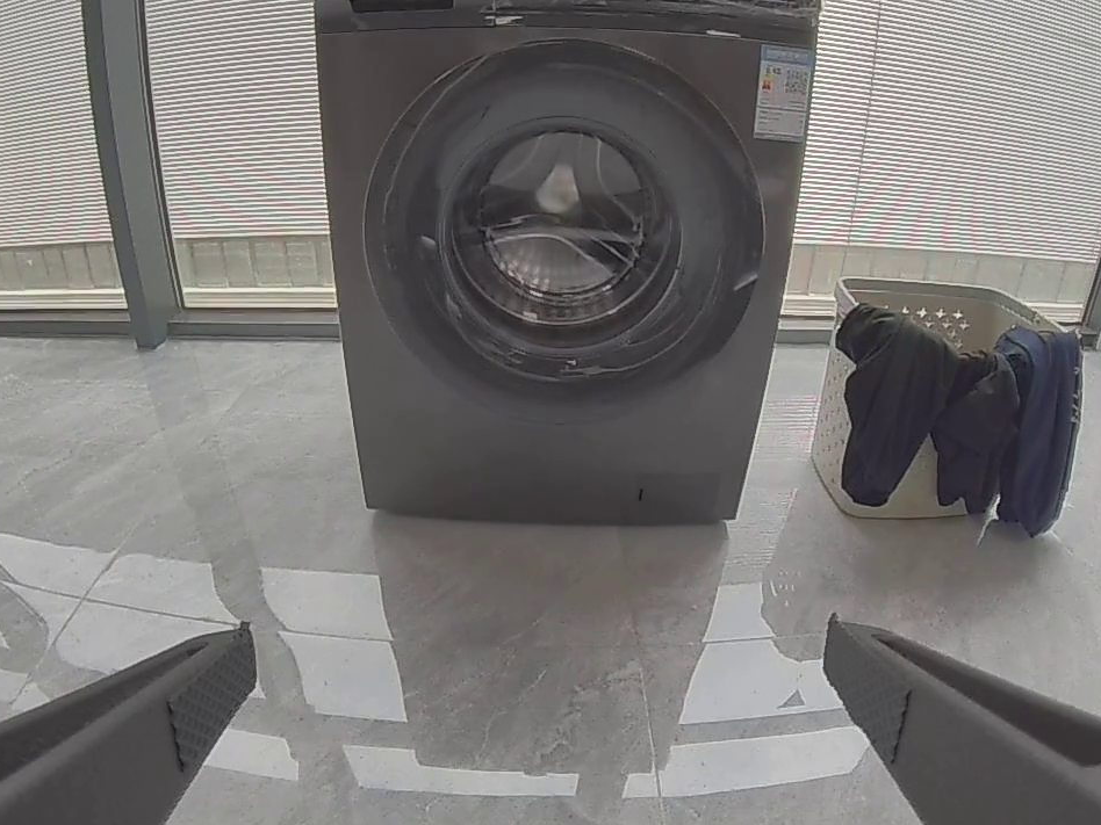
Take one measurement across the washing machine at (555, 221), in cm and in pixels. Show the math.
Actual size ~ 58.1 cm
Edge pixels: (330, 217), (792, 227)
Size in the image = sqrt((792 - 330)**2 + (227 - 217)**2) = 462 px
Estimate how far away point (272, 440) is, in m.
1.140
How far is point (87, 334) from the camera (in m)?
1.578
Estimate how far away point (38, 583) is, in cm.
73.9
